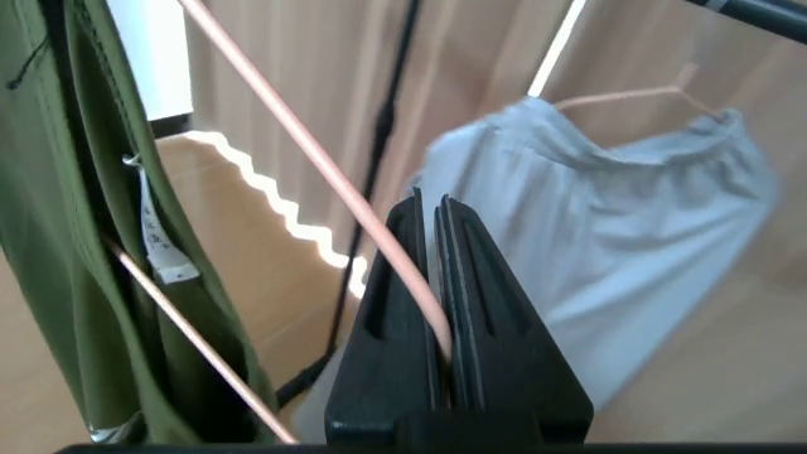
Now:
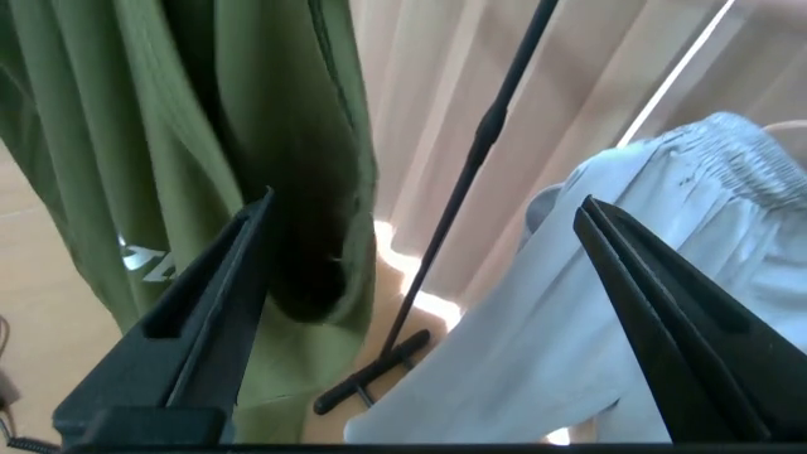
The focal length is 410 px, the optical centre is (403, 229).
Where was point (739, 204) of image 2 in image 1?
[555, 168]
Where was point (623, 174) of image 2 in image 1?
[463, 150]
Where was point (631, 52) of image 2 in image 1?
[509, 47]
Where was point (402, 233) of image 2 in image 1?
[343, 231]
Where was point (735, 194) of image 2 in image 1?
[550, 160]
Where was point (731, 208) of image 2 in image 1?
[550, 171]
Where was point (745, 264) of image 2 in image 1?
[577, 216]
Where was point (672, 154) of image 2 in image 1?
[496, 132]
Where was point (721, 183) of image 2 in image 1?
[537, 152]
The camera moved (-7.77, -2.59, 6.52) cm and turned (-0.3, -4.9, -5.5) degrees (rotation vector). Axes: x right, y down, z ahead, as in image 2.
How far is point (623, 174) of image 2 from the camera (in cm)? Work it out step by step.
Match in image 1: (463, 150)
Lens distortion: small
With the camera's turn undone = (463, 150) rotated by (0.3, 4.9, 5.5) degrees = (507, 154)
Parallax in x = 507 - 623 = -116 px
Pixels from centre = 507 - 403 = 104 px
Depth = (focal length * move right - pixels from centre * move ahead) / parallax = (410 * (-7.77) - 104 * 6.52) / (-116) = (-3185.7 - 678.08) / (-116) = -3863.78 / (-116) = 33.3 cm
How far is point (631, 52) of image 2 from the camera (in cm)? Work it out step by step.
Match in image 1: (509, 47)
Lens distortion: small
With the camera's turn undone = (509, 47) rotated by (0.3, 4.9, 5.5) degrees = (565, 52)
Parallax in x = 565 - 631 = -66 px
Pixels from centre = 565 - 403 = 162 px
Depth = (focal length * move right - pixels from centre * move ahead) / parallax = (410 * (-7.77) - 162 * 6.52) / (-66) = (-3185.7 - 1056.24) / (-66) = -4241.94 / (-66) = 64.3 cm
